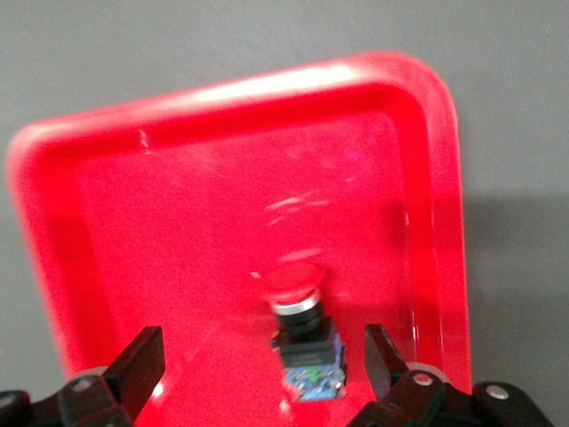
1. What translation, sideways and vertical only, points the jaws at the red tray at (178, 205)? A rough figure will do.
62 millimeters to the left / 65 millimeters up.
2. Left or right: where is the red button at (302, 325) relative to the jaws?
Right.
3. how far forward must the claw go to be level with the red button at (302, 325)
A rough figure will do.
34 millimeters.
4. Tell me the along-axis distance from the gripper's tips to the red tray at (178, 205). A rough figure will do.
70 millimeters.
